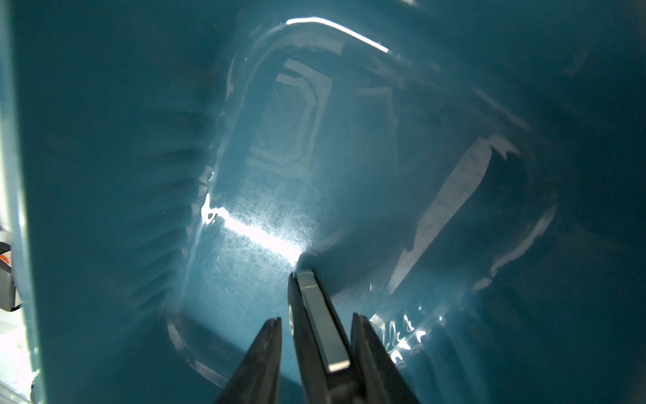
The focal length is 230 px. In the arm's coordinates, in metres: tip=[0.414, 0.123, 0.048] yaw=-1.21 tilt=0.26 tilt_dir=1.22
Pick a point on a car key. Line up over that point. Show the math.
Car key: pixel (318, 322)
Spot straight below the gripper: (315, 330)
Offset right in the image: about 0.001 m
Offset up in the image: about 0.009 m
Image right, in the arm's axes = (cos(yaw), sin(yaw)) = (cos(-1.21), sin(-1.21)) = (0.353, -0.936)
Image up, in the arm's axes = (-sin(yaw), cos(yaw)) = (0.936, 0.353)
Move = offset right * image right + offset up * image up = 0.001 * (0.353, -0.936) + 0.009 * (0.936, 0.353) = (0.009, 0.002) m
New position = tip + move = (0.414, 0.123) + (0.009, 0.002) = (0.423, 0.125) m
Distance to move = sqrt(0.009^2 + 0.002^2) = 0.009 m
Lined up before the move (within 0.02 m)? 0.009 < 0.02, so yes
